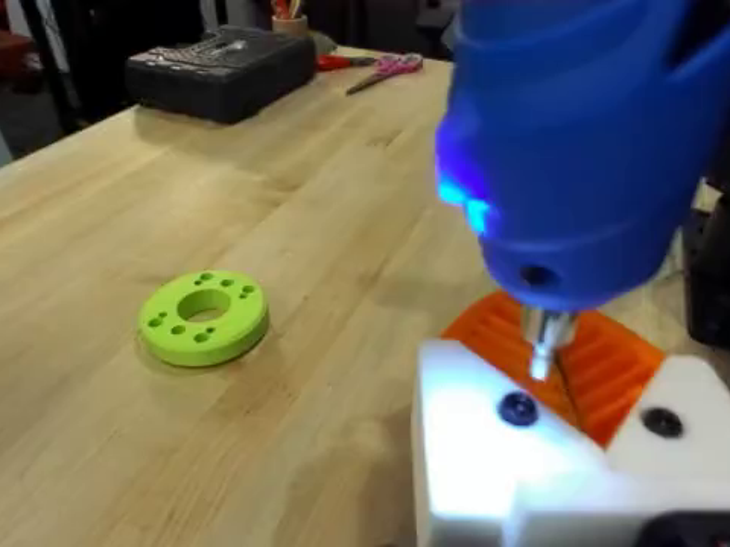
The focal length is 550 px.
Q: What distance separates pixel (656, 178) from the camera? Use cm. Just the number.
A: 8.0
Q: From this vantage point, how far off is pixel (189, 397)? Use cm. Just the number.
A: 36.5
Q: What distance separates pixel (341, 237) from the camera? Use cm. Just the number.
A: 51.5
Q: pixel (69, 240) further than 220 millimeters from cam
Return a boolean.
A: true
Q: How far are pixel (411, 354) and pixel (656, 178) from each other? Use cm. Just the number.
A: 32.1
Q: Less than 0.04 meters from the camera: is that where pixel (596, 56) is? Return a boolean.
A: false
